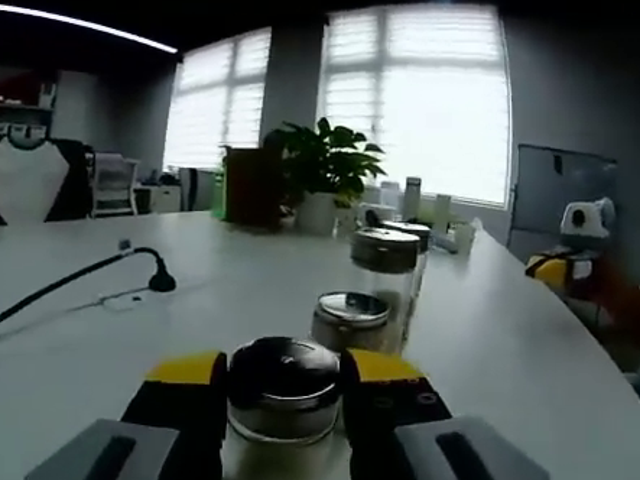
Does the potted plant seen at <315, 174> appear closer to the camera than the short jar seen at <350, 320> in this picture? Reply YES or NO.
NO
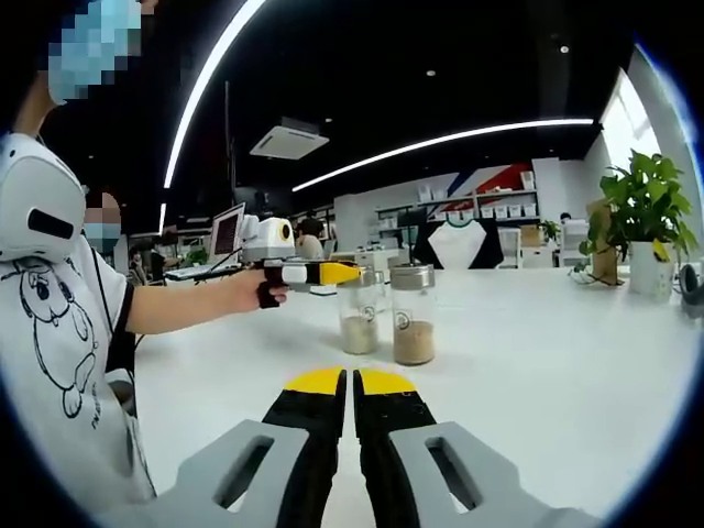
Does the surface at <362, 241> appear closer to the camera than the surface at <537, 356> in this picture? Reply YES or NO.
NO
